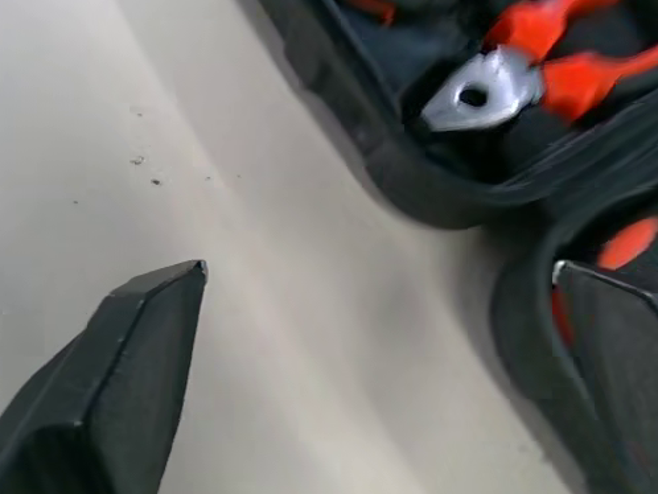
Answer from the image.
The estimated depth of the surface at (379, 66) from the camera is 5.8 inches.
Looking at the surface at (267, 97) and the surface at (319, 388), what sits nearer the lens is the surface at (319, 388).
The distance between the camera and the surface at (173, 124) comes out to 6.1 inches.
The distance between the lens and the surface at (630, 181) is 6.1 inches.
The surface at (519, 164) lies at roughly 6.0 inches from the camera.
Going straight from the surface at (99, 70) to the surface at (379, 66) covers 3.2 inches.
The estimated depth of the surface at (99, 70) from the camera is 6.1 inches.
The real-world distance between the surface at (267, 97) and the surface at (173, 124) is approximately 1.2 inches.
